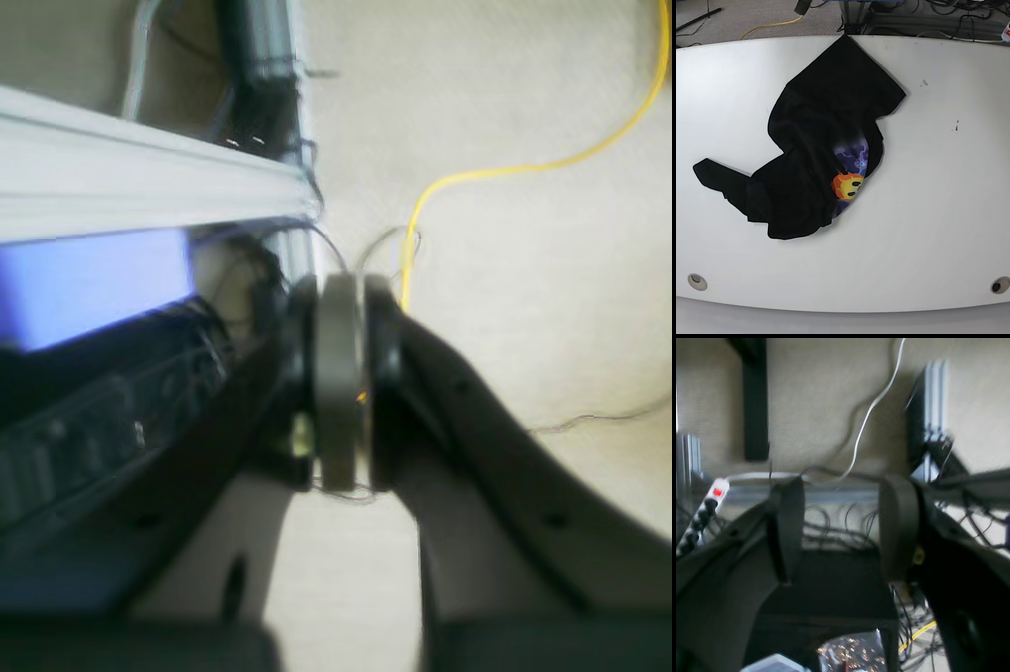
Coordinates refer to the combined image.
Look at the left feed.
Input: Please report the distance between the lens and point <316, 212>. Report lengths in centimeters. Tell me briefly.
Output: Maybe 80.7 centimetres.
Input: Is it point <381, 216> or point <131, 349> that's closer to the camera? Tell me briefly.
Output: Closer: point <131, 349>
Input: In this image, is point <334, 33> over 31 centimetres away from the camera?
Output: yes
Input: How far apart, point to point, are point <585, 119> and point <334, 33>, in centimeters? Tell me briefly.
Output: Roughly 38.8 centimetres.
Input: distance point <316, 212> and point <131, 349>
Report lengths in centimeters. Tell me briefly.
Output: About 34.1 centimetres, straight-line.
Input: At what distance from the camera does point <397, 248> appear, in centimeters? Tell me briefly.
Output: It's roughly 82.7 centimetres from the lens.
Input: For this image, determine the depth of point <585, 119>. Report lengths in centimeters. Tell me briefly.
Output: I'd estimate 73.4 centimetres.
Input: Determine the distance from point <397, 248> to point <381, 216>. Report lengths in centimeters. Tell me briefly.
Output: Roughly 5.7 centimetres.
